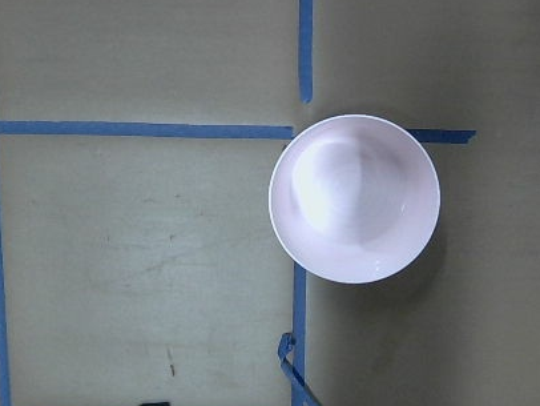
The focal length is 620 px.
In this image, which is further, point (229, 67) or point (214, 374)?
point (214, 374)

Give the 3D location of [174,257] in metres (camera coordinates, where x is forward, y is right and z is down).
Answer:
(0.493, -0.074, 0.043)

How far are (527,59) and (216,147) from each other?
24.2 cm

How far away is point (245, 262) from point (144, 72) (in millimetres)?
164

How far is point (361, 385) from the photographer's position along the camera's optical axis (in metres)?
0.501

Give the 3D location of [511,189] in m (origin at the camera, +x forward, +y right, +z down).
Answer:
(0.458, 0.185, -0.010)

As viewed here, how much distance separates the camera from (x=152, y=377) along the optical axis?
1.689ft

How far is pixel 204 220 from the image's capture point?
0.485 metres

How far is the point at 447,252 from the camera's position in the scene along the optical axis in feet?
1.550

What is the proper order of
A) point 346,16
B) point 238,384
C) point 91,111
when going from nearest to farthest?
point 346,16 → point 91,111 → point 238,384

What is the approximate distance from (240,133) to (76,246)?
158 mm

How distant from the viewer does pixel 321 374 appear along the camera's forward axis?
50.2cm

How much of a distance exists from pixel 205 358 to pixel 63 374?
118 mm

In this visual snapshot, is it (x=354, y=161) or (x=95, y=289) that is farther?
(x=95, y=289)

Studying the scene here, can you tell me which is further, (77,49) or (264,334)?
(264,334)

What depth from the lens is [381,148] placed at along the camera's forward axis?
1.465 ft

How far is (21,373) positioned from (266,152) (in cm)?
27.2

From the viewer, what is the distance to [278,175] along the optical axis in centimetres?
43.7

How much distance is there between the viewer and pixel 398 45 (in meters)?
0.445

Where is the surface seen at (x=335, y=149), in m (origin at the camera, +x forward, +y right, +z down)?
(0.459, 0.049, -0.040)

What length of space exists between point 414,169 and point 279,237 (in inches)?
4.23

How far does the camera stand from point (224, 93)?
0.463 metres

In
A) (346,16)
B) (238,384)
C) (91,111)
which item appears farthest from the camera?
(238,384)
